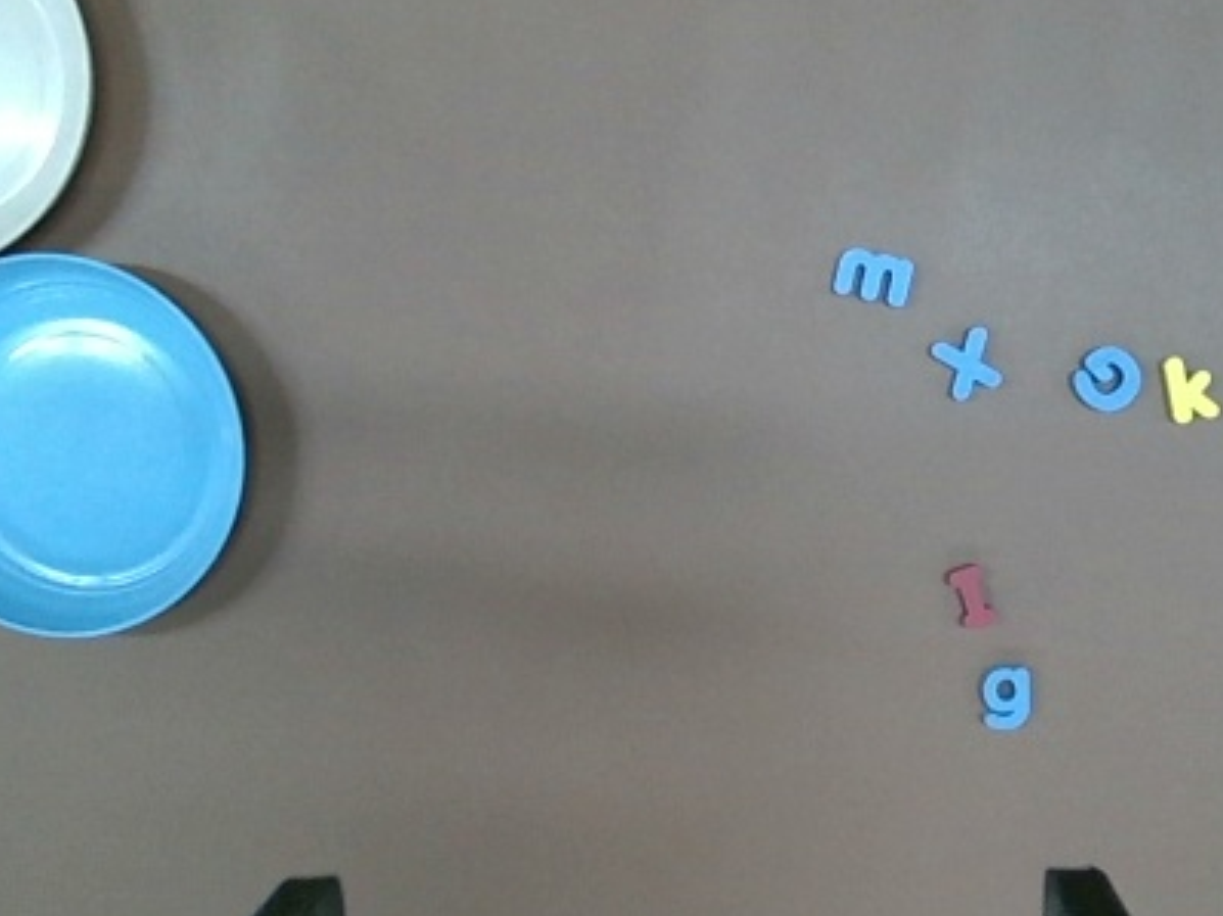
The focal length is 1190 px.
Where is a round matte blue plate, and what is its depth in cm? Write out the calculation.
Position in the image: (56, 430)
Endpoints: (56, 255), (56, 635)
Size in pixels = 635 - 255 = 380 px
Actual size ≈ 19.9 cm
Depth = focal length * actual size / size in pixels = 1190 * 19.9 / 380 = 62.3 cm
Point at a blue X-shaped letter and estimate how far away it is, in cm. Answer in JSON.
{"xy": [970, 359], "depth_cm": 59.6}
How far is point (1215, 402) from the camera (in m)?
0.594
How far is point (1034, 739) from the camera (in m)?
0.619
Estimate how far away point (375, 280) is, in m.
0.610
